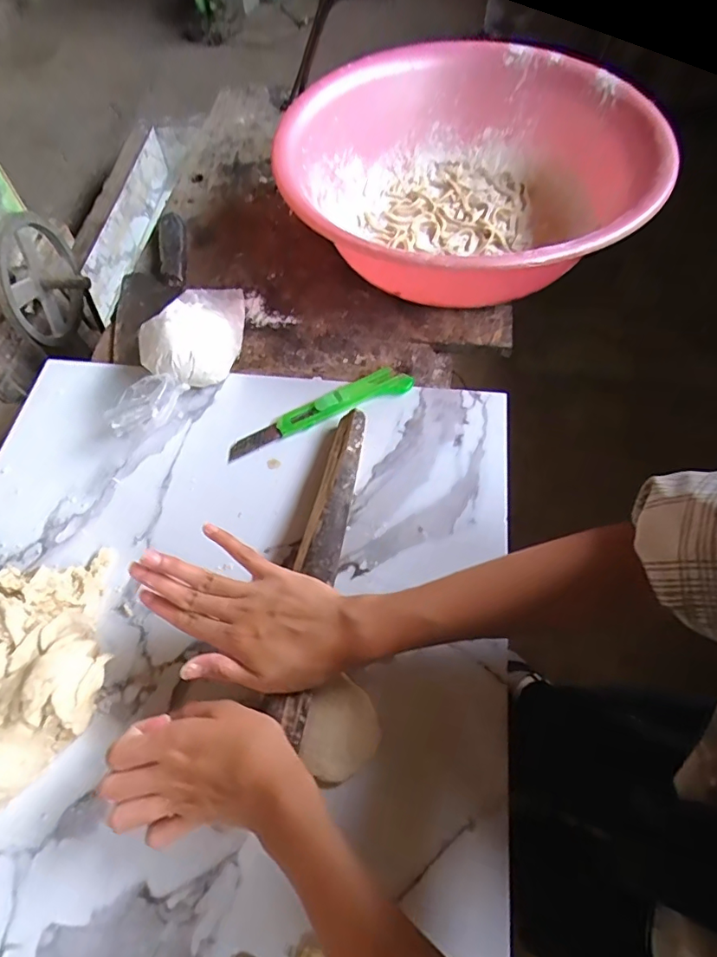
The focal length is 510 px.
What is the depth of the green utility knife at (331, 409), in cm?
50.8
